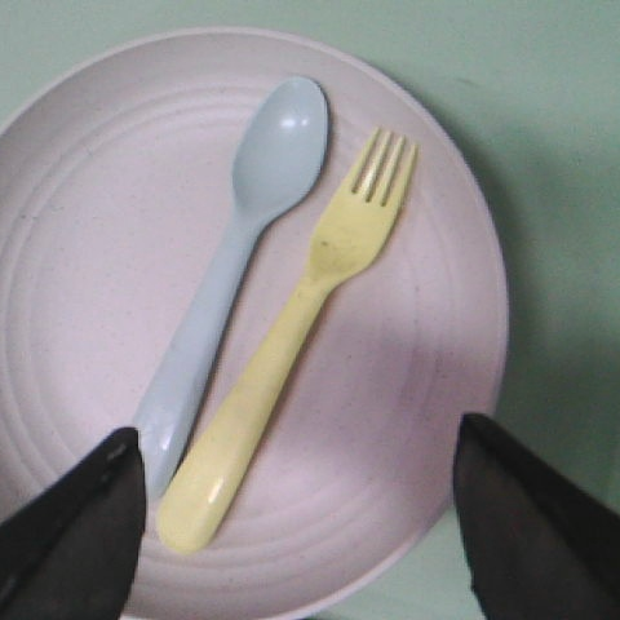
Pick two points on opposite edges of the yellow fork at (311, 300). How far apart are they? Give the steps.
Real size ≈ 15.9 cm
Edge pixels: (168, 545), (405, 141)
Size in pixels = √((405 - 168)² + (545 - 141)²) = 468 px
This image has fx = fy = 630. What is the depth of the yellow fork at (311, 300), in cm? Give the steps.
Depth = focal length · real size / size in pixels = 630 · 15.9 / 468 = 21.4 cm
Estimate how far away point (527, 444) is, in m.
0.214
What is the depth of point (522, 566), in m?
0.086
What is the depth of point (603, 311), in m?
0.217
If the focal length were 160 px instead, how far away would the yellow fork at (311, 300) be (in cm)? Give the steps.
Depth = focal length · real size / size in pixels = 160 · 15.9 / 468 = 5.4 cm
